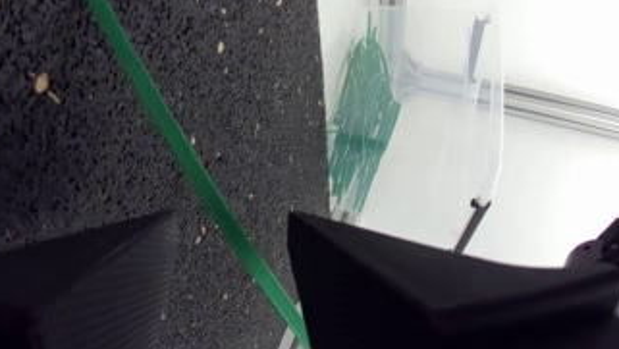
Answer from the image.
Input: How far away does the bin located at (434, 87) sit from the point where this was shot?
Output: 43.9 centimeters
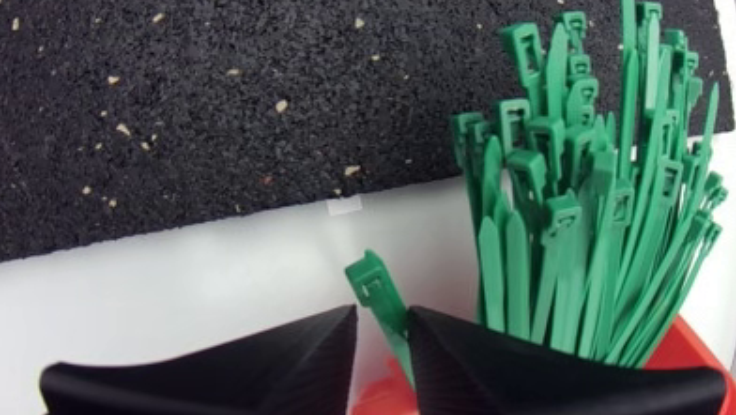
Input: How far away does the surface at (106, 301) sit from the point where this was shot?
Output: 15.8 centimeters
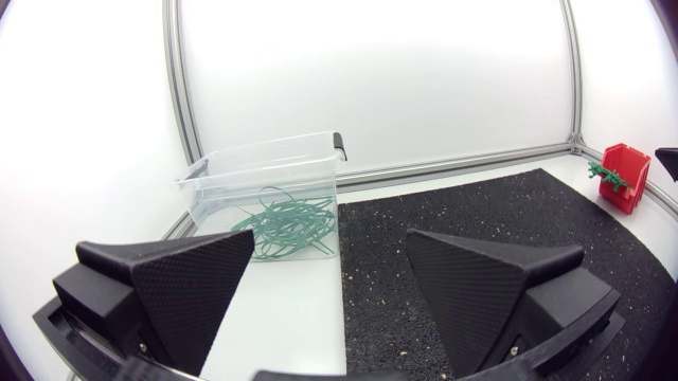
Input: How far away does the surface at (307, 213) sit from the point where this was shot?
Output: 34.4 centimeters
